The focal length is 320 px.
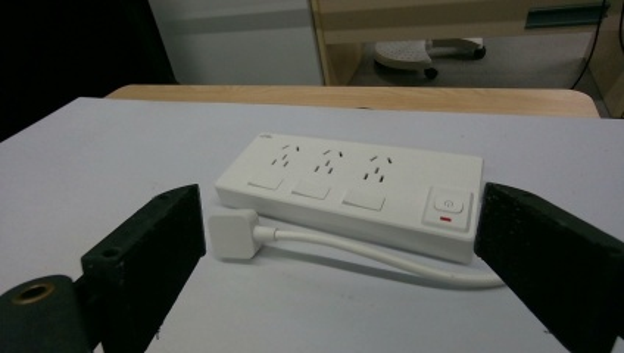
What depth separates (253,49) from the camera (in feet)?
5.122

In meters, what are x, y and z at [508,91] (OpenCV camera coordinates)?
(0.246, -0.105, 0.396)

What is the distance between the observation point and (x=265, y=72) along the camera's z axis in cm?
162.1

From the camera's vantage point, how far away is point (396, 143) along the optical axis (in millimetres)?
324

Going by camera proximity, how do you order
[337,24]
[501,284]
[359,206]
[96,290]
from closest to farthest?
[96,290] < [501,284] < [359,206] < [337,24]

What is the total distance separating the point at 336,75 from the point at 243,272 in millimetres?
1521

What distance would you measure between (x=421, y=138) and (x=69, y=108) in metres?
0.626

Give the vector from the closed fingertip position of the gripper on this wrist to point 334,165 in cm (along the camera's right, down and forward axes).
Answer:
(1.1, -1.6, 16.4)

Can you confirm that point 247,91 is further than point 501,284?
Yes

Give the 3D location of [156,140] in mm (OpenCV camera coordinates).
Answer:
(-206, -48, 426)

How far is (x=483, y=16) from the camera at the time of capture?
3.896 ft

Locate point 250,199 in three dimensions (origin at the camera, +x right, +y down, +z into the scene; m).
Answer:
(-0.052, 0.020, 0.274)

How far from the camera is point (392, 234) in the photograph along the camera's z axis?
22.4 centimetres

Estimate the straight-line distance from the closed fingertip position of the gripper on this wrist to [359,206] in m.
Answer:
0.126

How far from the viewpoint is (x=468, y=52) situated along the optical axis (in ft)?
6.066

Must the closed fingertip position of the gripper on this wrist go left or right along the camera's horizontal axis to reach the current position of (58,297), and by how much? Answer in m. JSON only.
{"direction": "left", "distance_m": 0.052}

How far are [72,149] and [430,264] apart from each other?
1.620ft

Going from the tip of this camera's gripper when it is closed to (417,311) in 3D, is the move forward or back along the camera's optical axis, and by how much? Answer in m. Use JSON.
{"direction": "forward", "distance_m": 0.082}

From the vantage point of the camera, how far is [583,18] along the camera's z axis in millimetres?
1085

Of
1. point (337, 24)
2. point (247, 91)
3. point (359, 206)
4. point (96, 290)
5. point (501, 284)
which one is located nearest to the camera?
point (96, 290)

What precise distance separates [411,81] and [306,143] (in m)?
1.594

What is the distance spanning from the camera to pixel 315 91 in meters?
0.494

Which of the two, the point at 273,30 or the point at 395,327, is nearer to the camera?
the point at 395,327

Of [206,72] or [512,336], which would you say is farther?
[206,72]

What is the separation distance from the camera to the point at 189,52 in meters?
1.702

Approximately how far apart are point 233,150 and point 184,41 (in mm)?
1577

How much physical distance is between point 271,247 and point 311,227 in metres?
0.036
